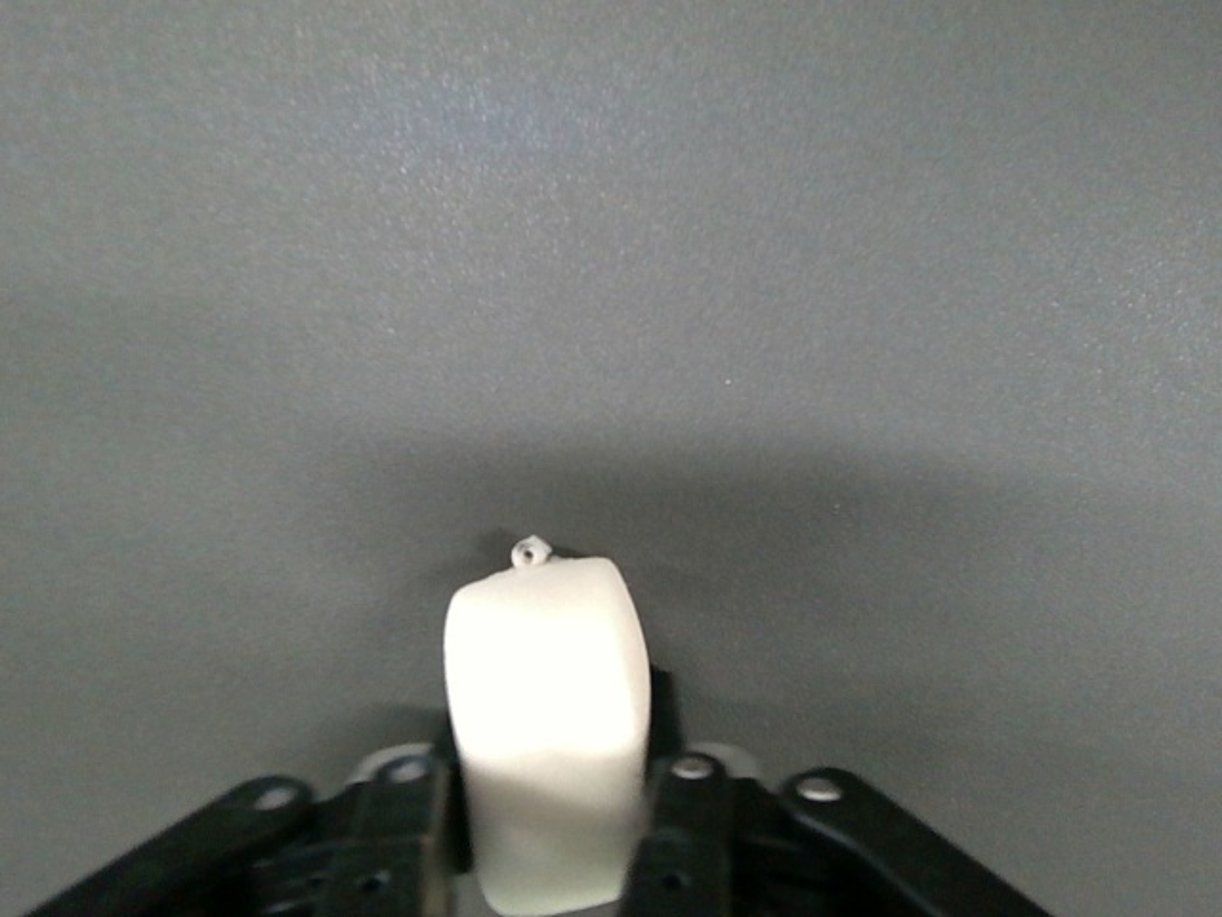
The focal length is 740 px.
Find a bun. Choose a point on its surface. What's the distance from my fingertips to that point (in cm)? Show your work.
Where the fingertips would meet: pixel (570, 746), depth: about 16.4 cm
Bun: pixel (543, 738), depth: about 11.9 cm
Ahead = object depth - fingertip depth = 11.9 - 16.4 = -4.5 cm
Right of the fingertips: about -0.2 cm
Down from the fingertips: about -1.8 cm
Distance = sqrt(ahead^2 + right^2 + down^2) = sqrt((-4.5)^2 + (-0.2)^2 + (-1.8)^2) = 4.9 cm
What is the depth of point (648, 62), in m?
0.137
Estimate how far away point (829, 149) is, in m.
0.140
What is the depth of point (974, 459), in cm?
15.1
